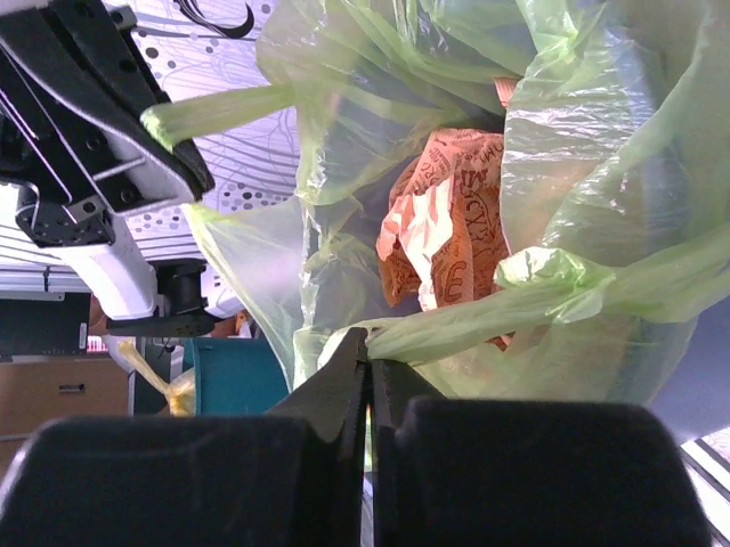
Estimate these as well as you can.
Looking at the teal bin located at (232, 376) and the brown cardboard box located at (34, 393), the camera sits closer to the teal bin.
